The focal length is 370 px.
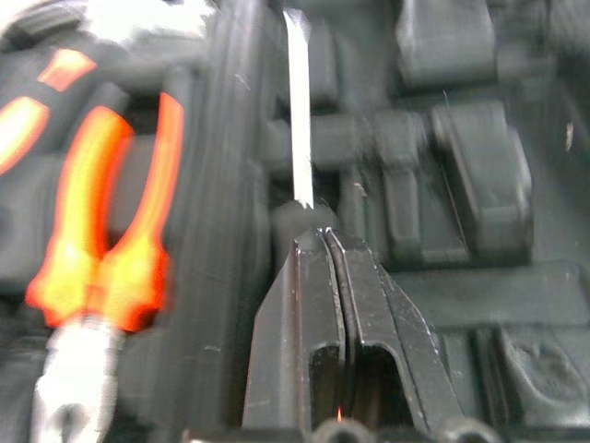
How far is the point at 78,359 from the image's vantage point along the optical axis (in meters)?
0.102

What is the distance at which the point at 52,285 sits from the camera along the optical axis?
11.1 centimetres

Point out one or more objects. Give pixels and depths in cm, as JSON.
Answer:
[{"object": "shaft", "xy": [297, 111], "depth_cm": 13.5}]

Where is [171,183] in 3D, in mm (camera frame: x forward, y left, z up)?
(120, 41, 13)

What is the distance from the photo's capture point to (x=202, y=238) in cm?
10.9

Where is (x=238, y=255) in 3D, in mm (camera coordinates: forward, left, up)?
(107, 17, -9)

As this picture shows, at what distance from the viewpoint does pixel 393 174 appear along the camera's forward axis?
0.374 ft

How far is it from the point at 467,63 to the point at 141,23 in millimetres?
150

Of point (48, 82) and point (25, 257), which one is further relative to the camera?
point (48, 82)

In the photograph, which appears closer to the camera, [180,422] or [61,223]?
[180,422]

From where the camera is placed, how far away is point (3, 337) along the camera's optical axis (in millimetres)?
112

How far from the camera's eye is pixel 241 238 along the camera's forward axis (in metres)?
0.111

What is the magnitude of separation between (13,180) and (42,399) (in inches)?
3.35

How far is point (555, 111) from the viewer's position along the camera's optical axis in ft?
0.422

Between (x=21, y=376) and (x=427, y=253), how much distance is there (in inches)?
4.90

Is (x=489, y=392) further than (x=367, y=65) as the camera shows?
No

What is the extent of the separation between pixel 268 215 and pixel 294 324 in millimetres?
59

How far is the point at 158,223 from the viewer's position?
115 millimetres
